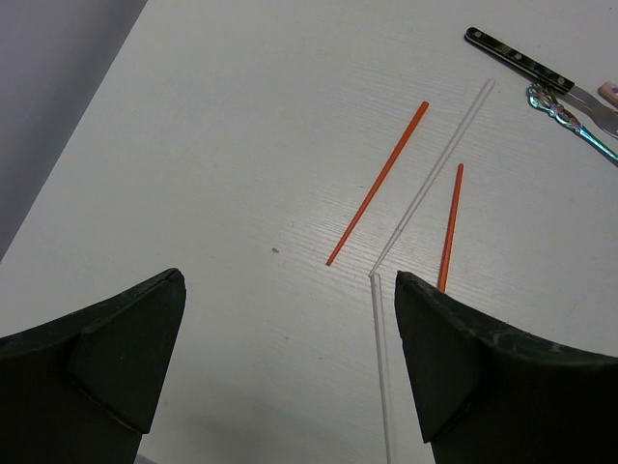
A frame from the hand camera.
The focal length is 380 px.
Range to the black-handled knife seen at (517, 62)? 14.5 in, roughly.
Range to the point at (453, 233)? 13.6 in, roughly.
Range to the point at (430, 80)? 15.0 in, roughly.
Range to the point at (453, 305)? 4.1 in, roughly.
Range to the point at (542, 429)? 2.3 in, roughly.
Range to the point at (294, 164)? 14.6 in, roughly.
